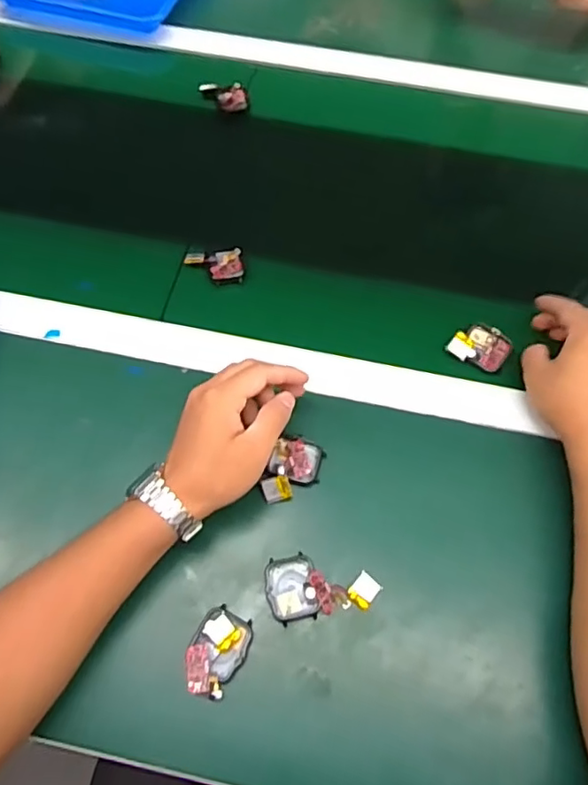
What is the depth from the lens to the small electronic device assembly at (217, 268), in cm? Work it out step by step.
Edges: (183, 265), (242, 259)
Real size across the view ≈ 5.9 cm
Size in pixels = √((242 − 183)² + (265 − 259)²) = 59 px
Focal length ≈ 560 px
Distance from the camera = focal length × real size / size in pixels = 560 × 5.9 / 59 = 56.0 cm
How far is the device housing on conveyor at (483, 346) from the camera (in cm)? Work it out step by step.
Edges: (455, 332), (507, 359)
Real size across the view ≈ 5.4 cm
Size in pixels = √((507 − 455)² + (359 − 332)²) = 59 px
Distance from the camera = focal length × real size / size in pixels = 560 × 5.4 / 59 = 51.3 cm
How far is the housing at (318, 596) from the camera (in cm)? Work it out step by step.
Edges: (269, 606), (380, 585)
Real size across the view ≈ 8.6 cm
Size in pixels = √((380 − 269)² + (606 − 585)²) = 113 px
Distance from the camera = focal length × real size / size in pixels = 560 × 8.6 / 113 = 42.6 cm
